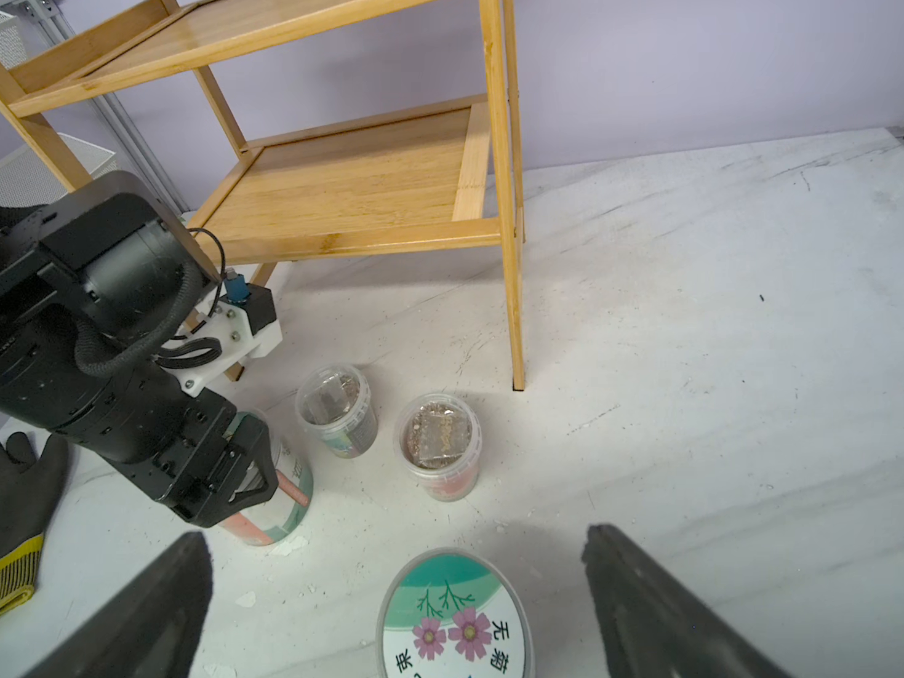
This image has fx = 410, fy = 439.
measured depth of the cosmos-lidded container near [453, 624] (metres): 0.225
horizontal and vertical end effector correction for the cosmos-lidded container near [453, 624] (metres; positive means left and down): -0.031, +0.153
